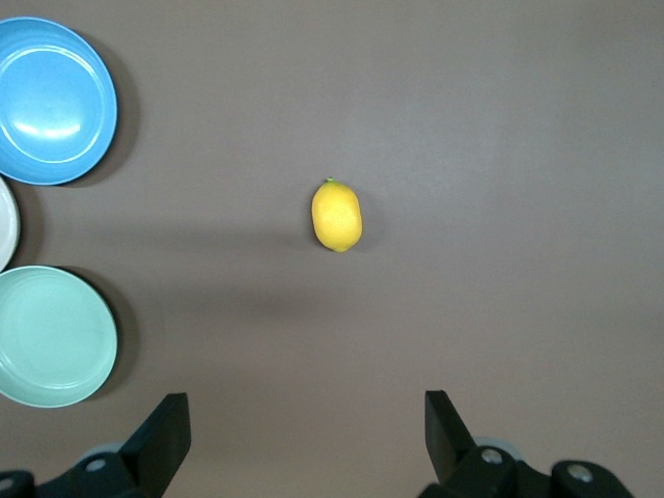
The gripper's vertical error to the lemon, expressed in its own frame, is 7.7 cm up.
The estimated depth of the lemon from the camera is 48.2 cm.
